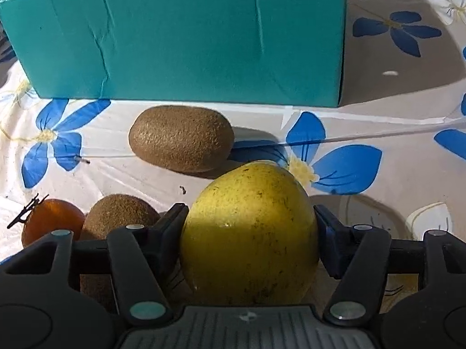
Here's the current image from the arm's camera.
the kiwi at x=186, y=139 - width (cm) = 4
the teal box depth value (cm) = 20
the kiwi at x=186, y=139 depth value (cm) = 19
